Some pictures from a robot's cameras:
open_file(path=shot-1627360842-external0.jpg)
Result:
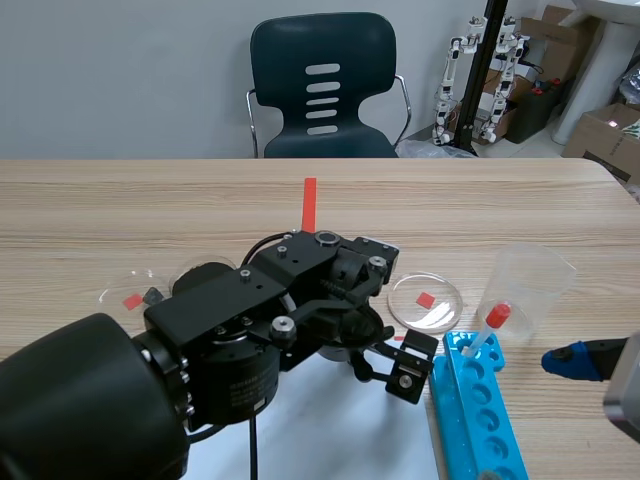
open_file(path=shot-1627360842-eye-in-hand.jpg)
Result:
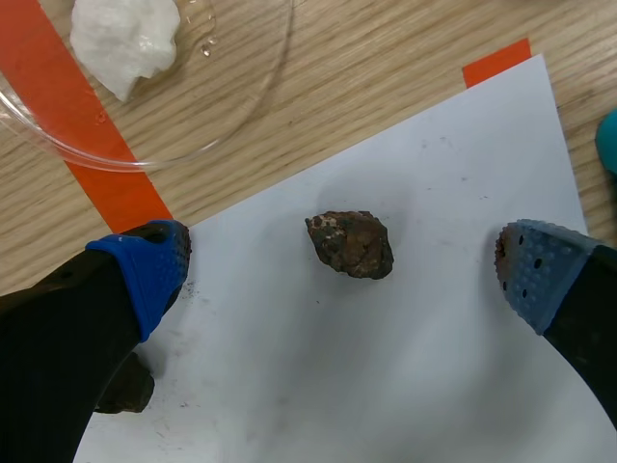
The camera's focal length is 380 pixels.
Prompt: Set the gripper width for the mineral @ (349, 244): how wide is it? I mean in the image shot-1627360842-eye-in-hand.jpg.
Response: 2.1 cm

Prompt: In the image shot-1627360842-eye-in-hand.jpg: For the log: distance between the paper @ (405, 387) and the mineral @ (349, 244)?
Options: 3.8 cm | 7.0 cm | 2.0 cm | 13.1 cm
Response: 7.0 cm

